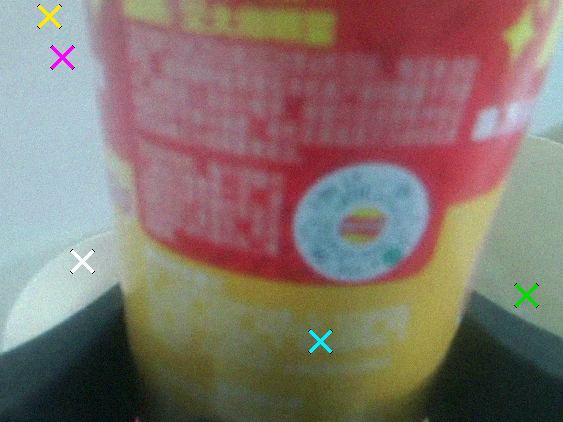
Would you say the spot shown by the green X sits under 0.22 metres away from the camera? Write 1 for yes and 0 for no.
0
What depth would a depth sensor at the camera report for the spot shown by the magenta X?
about 0.188 metres
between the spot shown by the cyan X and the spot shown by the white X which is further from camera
the spot shown by the white X
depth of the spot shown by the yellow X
about 0.175 metres
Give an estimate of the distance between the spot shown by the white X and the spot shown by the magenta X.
about 0.127 metres
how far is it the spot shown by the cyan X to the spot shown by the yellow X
about 0.174 metres
